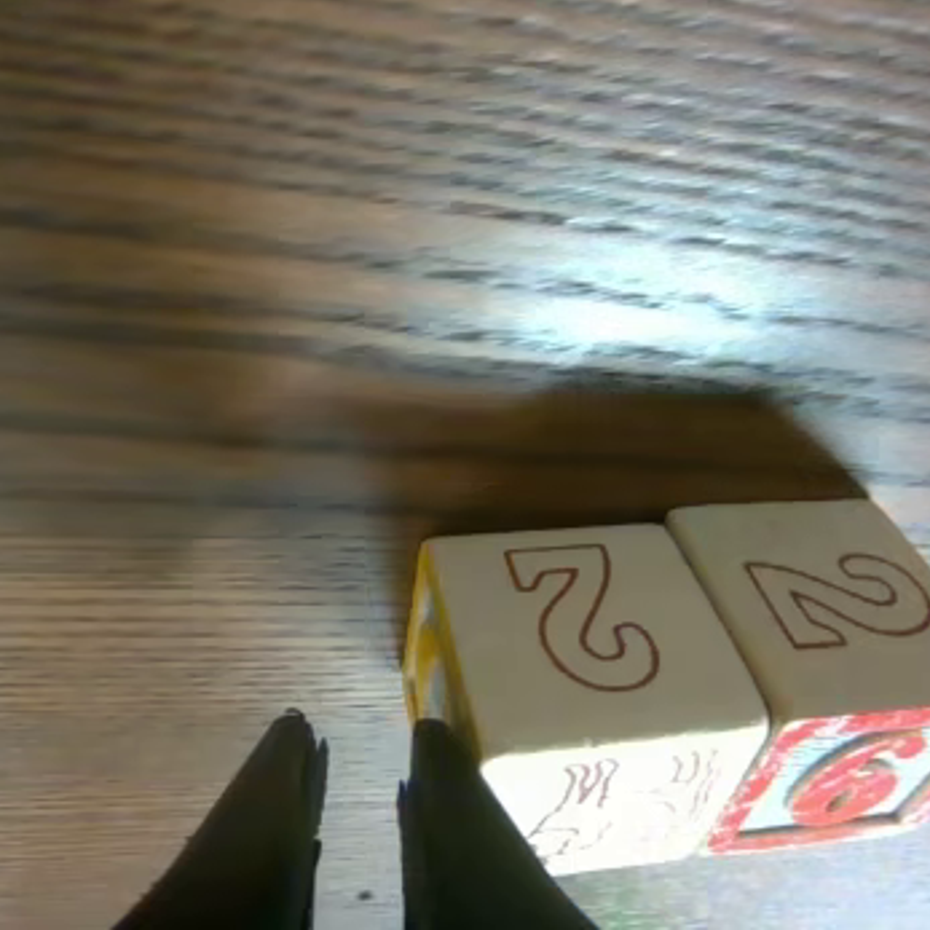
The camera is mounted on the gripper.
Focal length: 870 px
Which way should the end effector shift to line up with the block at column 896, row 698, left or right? right
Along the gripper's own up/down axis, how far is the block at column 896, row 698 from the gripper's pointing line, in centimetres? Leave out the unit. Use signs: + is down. -1.2
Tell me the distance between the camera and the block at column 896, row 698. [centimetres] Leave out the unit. 8.6
